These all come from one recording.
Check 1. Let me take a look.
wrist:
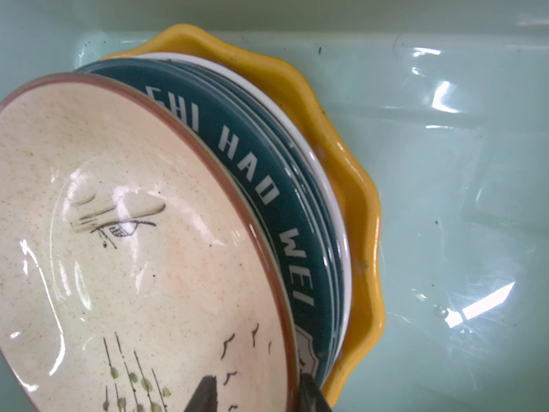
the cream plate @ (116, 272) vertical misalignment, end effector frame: up 0.2 inches
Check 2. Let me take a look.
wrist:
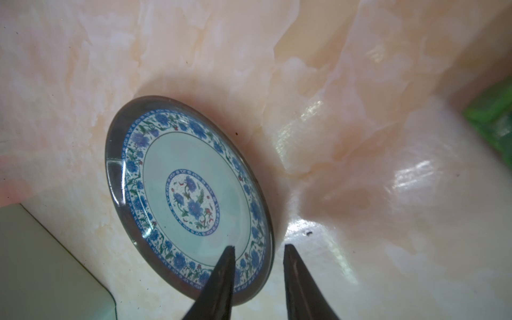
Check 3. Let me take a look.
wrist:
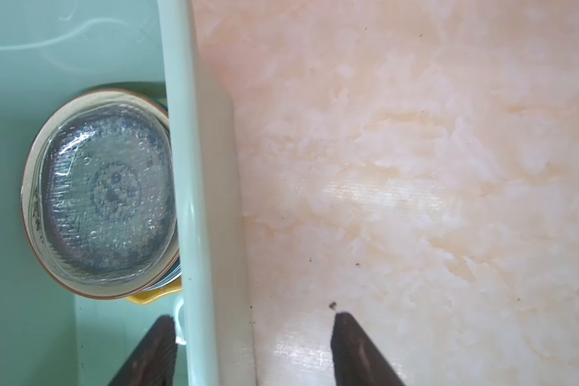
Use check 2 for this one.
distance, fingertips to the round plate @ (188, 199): 2.6 inches
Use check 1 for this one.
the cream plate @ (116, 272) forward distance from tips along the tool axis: 2.2 inches
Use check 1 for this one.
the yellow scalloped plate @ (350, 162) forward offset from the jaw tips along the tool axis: 1.6 inches
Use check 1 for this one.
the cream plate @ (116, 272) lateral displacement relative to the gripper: left 2.7 inches
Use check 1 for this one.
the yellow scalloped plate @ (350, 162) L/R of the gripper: right
